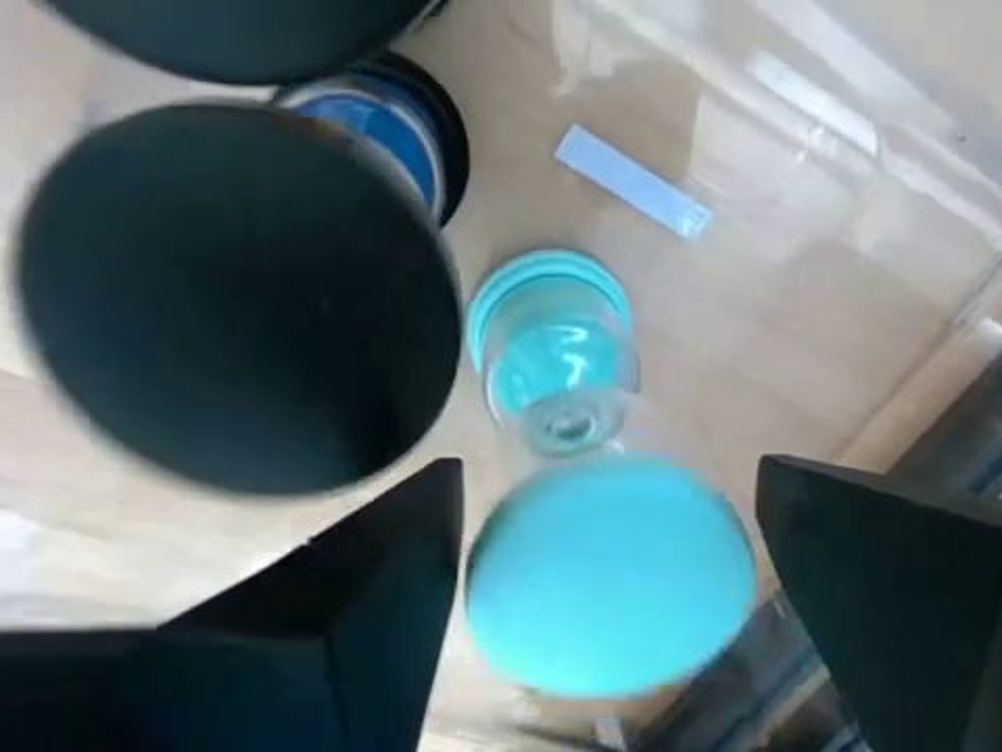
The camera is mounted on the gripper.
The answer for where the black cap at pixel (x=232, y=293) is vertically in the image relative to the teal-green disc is up.
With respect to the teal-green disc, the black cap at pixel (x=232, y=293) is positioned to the left in the frame.
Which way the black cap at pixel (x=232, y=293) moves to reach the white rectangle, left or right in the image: right.
